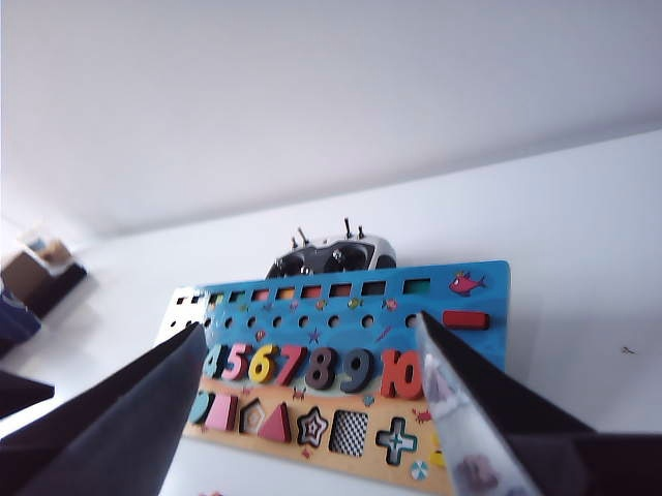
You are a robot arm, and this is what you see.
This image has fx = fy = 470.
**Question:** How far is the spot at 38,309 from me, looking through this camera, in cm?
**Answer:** around 96.4 cm

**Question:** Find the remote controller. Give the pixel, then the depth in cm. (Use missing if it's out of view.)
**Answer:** 331,254, 53.0 cm

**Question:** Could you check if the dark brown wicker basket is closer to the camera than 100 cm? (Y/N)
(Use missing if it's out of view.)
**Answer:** missing

